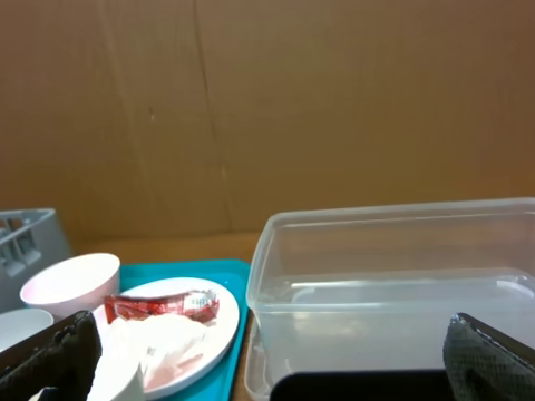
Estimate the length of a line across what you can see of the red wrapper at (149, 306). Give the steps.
Real span ≈ 13.7 cm
Endpoints: (104, 307), (219, 306)
Apparent span = √((219 − 104)² + (307 − 306)²) = 115 px
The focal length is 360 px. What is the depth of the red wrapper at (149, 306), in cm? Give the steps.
Distance from the camera = focal length × real span ÷ apparent span = 360 × 13.7 ÷ 115 = 42.9 cm
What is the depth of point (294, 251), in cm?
45.0
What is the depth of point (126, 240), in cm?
69.6
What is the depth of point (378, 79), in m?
0.54
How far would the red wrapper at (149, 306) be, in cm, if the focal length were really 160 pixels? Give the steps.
Distance from the camera = focal length × real span ÷ apparent span = 160 × 13.7 ÷ 115 = 19.1 cm
